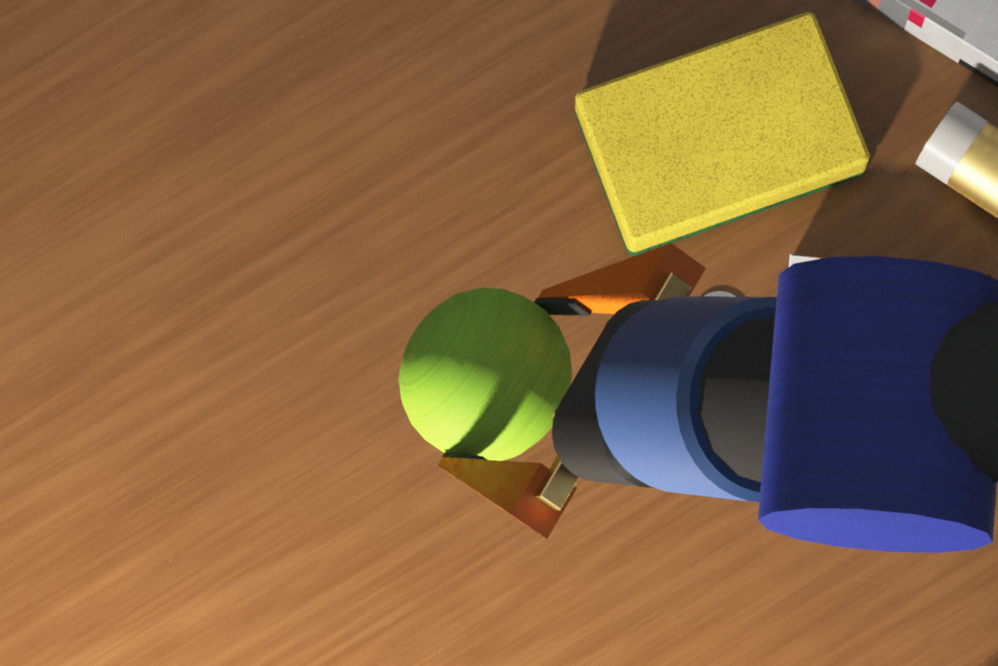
Depth reading at the sponge near <721, 133>?
A. 3.46 metres
B. 1.71 metres

B

how far away is the surface at <797, 266> from the camera in this shot
A. 1.10 metres
B. 2.40 metres

A

Estimate the distance between the camera and the surface at <479, 398>.
A. 0.31 metres
B. 1.34 metres
C. 0.64 metres
D. 2.79 metres

B

